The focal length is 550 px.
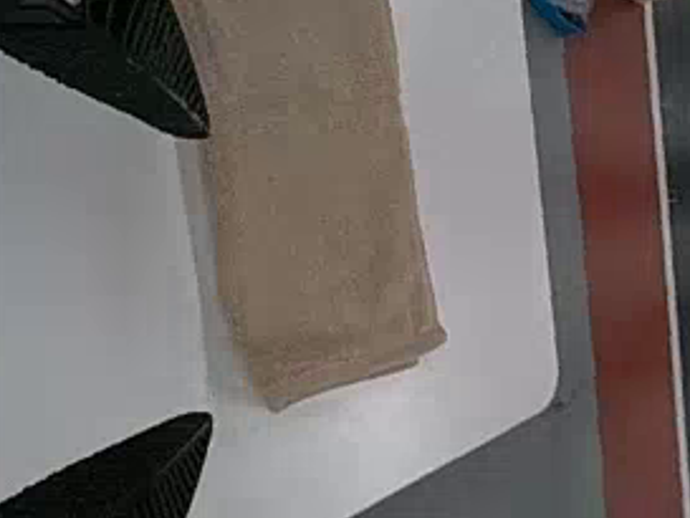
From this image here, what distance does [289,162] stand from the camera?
1.211 feet

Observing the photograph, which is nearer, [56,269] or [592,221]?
[56,269]

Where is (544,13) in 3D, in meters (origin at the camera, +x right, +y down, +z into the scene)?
(0.749, -0.922, 1.986)

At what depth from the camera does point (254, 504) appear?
34.9 cm

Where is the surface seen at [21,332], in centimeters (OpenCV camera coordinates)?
(-15.2, 3.5, 28.6)

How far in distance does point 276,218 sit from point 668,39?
3.299m

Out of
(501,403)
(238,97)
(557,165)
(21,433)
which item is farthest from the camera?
(557,165)

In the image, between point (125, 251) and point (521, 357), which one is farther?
point (521, 357)

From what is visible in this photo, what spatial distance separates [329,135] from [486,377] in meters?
0.256

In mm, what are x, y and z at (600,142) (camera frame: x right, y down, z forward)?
(1102, -505, 2247)

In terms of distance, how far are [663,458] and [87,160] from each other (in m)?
2.986

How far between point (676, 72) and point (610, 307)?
160.1 cm

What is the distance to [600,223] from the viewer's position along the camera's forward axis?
2.209 m

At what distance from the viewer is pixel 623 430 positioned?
2256 mm

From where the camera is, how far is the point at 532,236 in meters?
0.535

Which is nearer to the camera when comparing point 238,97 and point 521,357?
point 238,97

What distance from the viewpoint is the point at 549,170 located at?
198.0 centimetres

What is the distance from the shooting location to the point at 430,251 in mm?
451

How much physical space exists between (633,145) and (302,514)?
8.560ft

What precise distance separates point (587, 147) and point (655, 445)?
1499mm

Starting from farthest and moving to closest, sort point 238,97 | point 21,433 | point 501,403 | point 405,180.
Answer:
1. point 501,403
2. point 405,180
3. point 238,97
4. point 21,433

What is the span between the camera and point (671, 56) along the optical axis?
2833mm

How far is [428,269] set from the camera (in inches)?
17.63
